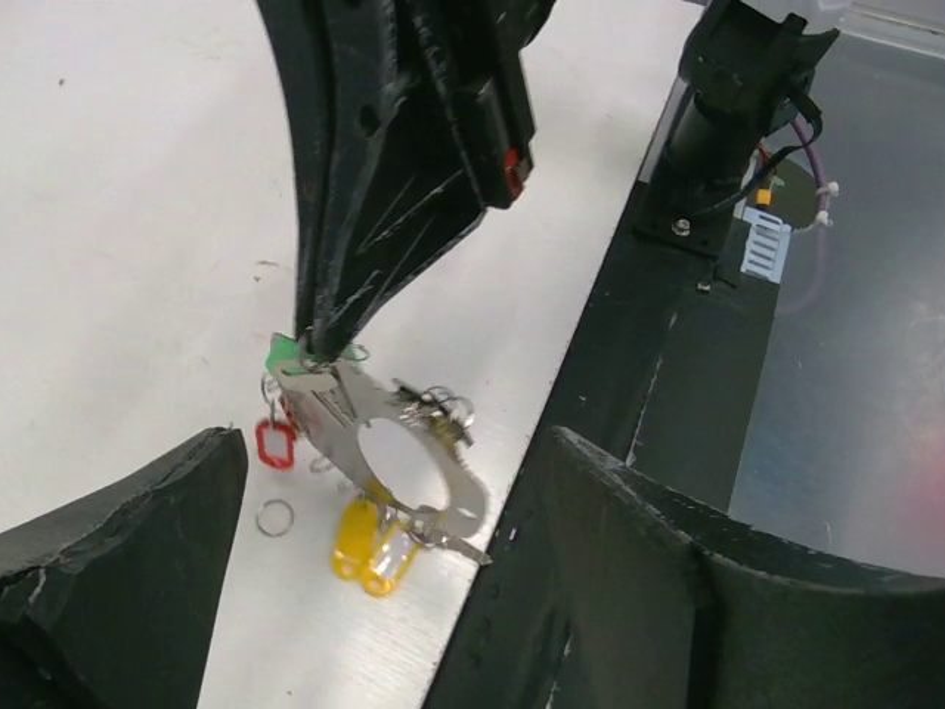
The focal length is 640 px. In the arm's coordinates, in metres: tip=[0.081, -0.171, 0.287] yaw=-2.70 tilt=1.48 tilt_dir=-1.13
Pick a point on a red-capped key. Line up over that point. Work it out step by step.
Red-capped key: pixel (276, 436)
Going straight down, the gripper lands at: (382, 649)
Gap right in the picture: about -0.072 m
Gap up in the picture: about 0.128 m
Picture right, in the arm's axes = (cos(yaw), sin(yaw)) = (cos(-2.70), sin(-2.70)) = (-0.904, -0.427)
Picture up, in the arm's axes = (-sin(yaw), cos(yaw)) = (0.427, -0.904)
Move = gap right * picture right + gap up * picture up = -0.072 * (-0.904, -0.427) + 0.128 * (0.427, -0.904) = (0.120, -0.085) m
Target = tip + move = (0.081, -0.171) + (0.120, -0.085) = (0.201, -0.256) m
Distance to move = sqrt(0.120^2 + (-0.085)^2) = 0.147 m
Lined up already (within 0.02 m)? 0.147 >= 0.02, so no
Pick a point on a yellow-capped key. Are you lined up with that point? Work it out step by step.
Yellow-capped key: pixel (359, 523)
Going straight down, the gripper lands at: (382, 649)
Gap right in the picture: about -0.015 m
Gap up in the picture: about 0.070 m
Picture right, in the arm's axes = (cos(yaw), sin(yaw)) = (cos(-2.70), sin(-2.70)) = (-0.904, -0.427)
Picture up, in the arm's axes = (-sin(yaw), cos(yaw)) = (0.427, -0.904)
Move = gap right * picture right + gap up * picture up = -0.015 * (-0.904, -0.427) + 0.070 * (0.427, -0.904) = (0.043, -0.057) m
Target = tip + move = (0.081, -0.171) + (0.043, -0.057) = (0.124, -0.228) m
Distance to move = sqrt(0.043^2 + (-0.057)^2) = 0.071 m
Lined up (within 0.02 m)? 0.071 >= 0.02, so no
